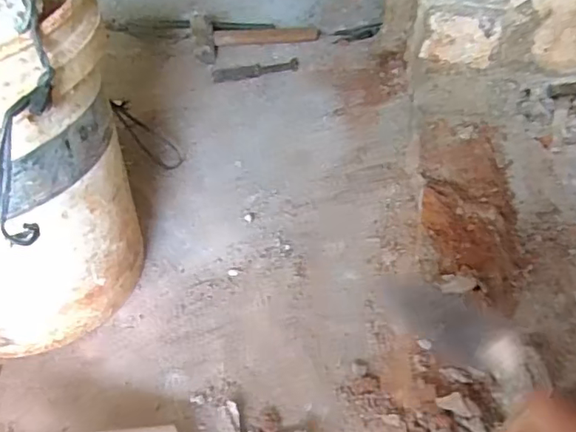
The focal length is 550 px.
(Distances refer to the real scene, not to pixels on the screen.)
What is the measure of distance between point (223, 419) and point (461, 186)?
0.450 meters

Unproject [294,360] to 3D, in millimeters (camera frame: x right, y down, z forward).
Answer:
(8, 165, 632)

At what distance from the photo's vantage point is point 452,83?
944mm

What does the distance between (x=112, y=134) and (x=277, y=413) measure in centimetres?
34.6

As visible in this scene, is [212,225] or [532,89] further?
[532,89]

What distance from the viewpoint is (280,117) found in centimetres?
95.9

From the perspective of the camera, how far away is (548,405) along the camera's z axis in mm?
418

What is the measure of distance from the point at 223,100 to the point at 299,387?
562 millimetres

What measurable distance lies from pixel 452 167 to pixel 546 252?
178 millimetres

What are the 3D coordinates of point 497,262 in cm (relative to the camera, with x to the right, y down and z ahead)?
(26.2, 5.9, 69.2)

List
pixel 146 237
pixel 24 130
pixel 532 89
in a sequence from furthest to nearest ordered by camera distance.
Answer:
pixel 532 89 → pixel 146 237 → pixel 24 130

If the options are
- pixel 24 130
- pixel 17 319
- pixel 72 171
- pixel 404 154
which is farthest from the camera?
pixel 404 154

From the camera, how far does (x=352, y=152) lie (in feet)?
2.944

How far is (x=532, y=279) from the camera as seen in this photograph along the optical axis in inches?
27.27

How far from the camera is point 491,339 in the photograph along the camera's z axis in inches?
18.26

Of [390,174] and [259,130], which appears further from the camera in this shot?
[259,130]

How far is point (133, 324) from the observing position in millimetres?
679

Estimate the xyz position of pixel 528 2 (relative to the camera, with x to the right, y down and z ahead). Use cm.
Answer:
(38.0, -33.8, 87.8)

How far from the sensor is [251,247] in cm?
75.8

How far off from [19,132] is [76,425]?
313mm

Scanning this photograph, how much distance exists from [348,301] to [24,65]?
0.440 meters

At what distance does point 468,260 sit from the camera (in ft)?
2.257

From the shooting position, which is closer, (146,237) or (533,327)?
(533,327)
